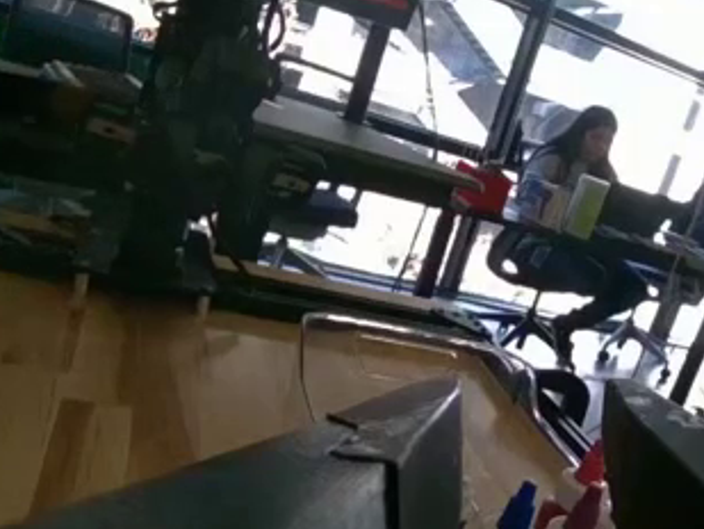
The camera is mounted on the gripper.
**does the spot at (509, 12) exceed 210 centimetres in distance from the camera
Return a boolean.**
true

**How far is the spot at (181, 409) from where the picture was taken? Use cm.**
approximately 55.1 centimetres

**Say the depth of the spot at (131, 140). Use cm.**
approximately 57.2 centimetres

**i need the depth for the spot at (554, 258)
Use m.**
approximately 3.005 metres

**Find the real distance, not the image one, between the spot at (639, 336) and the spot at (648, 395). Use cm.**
approximately 374.7 centimetres

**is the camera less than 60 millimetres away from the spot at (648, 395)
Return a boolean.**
false

